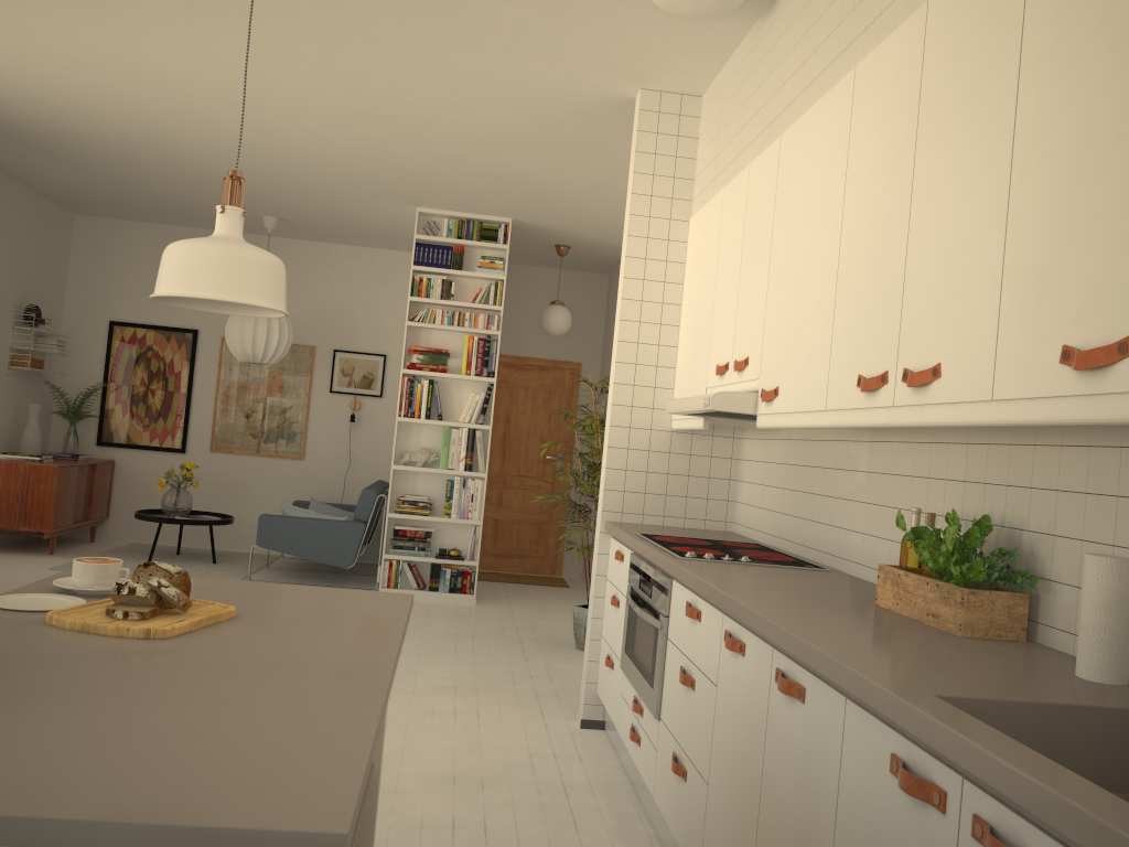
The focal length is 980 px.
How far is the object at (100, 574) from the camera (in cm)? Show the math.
Opposite edges: (72, 566), (123, 567)
Real size ≈ 10.7 cm
Size in pixels = sqrt((123 - 72)^2 + (567 - 566)^2) = 51 px
Distance = focal length * real size / size in pixels = 980 * 10.7 / 51 = 205.6 cm
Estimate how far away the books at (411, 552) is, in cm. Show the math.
Opposite edges: (390, 550), (432, 553)
Real size ≈ 31.6 cm
Size in pixels = sqrt((432 - 390)^2 + (553 - 550)^2) = 42 px
Distance = focal length * real size / size in pixels = 980 * 31.6 / 42 = 737.3 cm
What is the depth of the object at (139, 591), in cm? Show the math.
Opposite edges: (110, 594), (161, 598)
Real size ≈ 9.6 cm
Size in pixels = sqrt((161 - 110)^2 + (598 - 594)^2) = 51 px
Distance = focal length * real size / size in pixels = 980 * 9.6 / 51 = 184.5 cm
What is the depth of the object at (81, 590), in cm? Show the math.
Opposite edges: (53, 580), (108, 593)
Real size ≈ 11.8 cm
Size in pixels = sqrt((108 - 53)^2 + (593 - 580)^2) = 57 px
Distance = focal length * real size / size in pixels = 980 * 11.8 / 57 = 202.9 cm
